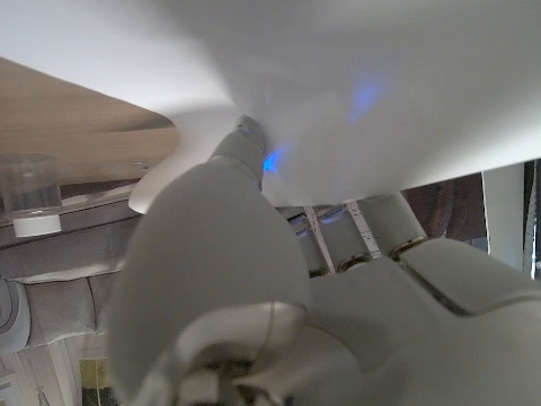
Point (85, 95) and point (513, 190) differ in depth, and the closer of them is point (85, 95).
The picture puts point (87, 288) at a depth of 718 mm.
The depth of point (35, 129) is 193 mm.
